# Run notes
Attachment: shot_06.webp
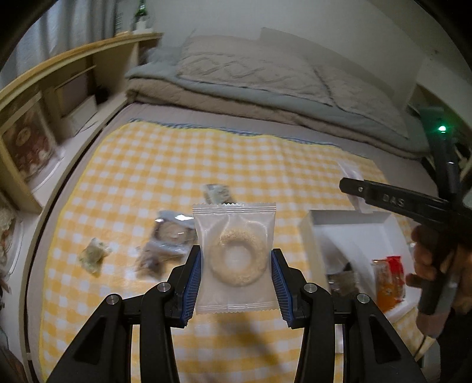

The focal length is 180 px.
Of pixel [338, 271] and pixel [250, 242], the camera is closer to pixel [250, 242].
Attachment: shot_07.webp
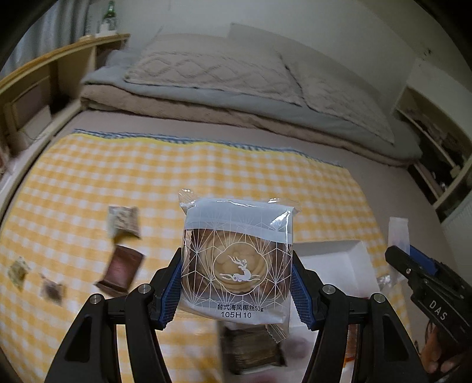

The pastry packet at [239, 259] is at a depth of 100 mm.
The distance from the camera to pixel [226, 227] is 104 mm.
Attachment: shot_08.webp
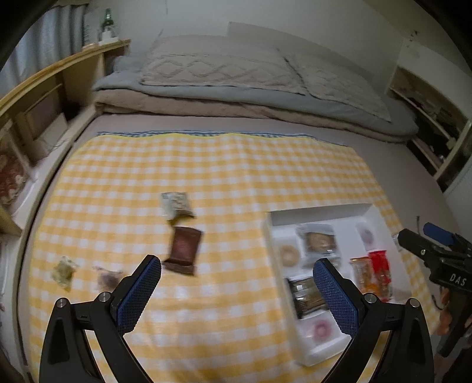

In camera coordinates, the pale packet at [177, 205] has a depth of 368 mm.
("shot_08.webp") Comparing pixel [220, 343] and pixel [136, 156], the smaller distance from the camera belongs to pixel [220, 343].
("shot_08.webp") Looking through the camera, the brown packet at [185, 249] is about 327 mm away.
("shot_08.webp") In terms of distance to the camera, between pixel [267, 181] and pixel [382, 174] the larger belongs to pixel [382, 174].
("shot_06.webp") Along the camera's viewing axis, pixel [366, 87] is 726 mm out.
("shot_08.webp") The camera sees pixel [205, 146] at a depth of 516 mm.
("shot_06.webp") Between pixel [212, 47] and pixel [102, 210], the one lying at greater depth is pixel [212, 47].
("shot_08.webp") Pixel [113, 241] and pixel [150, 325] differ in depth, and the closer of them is pixel [150, 325].
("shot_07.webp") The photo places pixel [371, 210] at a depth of 487 mm.
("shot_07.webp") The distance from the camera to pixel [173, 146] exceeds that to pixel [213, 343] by 245 mm.
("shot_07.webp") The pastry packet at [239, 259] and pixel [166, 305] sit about 46 mm from each other.
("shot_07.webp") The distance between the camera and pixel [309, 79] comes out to 683 mm.
